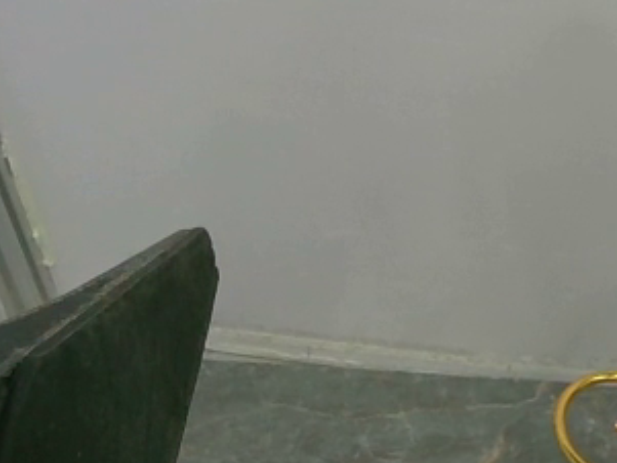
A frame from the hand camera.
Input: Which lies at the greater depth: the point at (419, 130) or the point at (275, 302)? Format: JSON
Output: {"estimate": "point at (275, 302)"}
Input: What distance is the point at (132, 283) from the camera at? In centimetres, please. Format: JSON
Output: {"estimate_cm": 12.2}
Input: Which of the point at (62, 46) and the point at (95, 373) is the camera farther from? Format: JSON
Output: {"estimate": "point at (62, 46)"}
